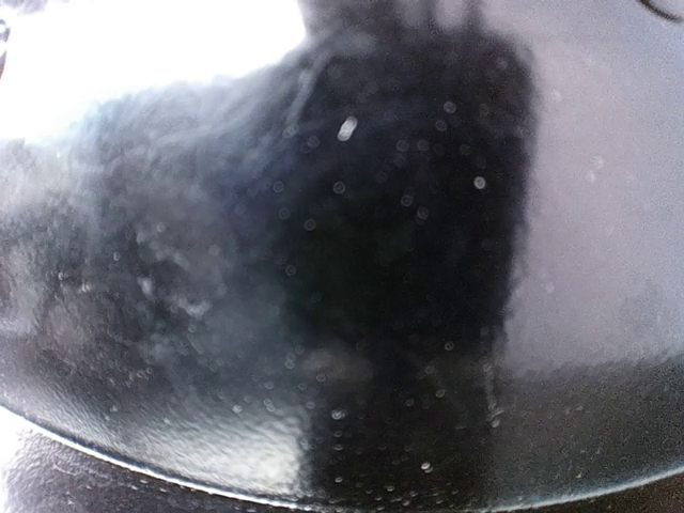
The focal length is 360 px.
Prompt: How far is pixel (x=138, y=232) from where the picture was taken?
A) 4.3 centimetres
B) 2.1 centimetres
Response: A) 4.3 centimetres

Prompt: Distance of pixel (x=135, y=162) from the lens?
A) 7.6 centimetres
B) 3.9 centimetres
Response: B) 3.9 centimetres

Prompt: How much distance separates the camera from pixel (x=283, y=270)?
A) 4.3 centimetres
B) 2.4 centimetres
Response: A) 4.3 centimetres

Prompt: So how far away from us is pixel (x=324, y=269) in this picture?
A) 10.9 centimetres
B) 4.3 centimetres
C) 6.9 centimetres
D) 2.7 centimetres
Response: B) 4.3 centimetres

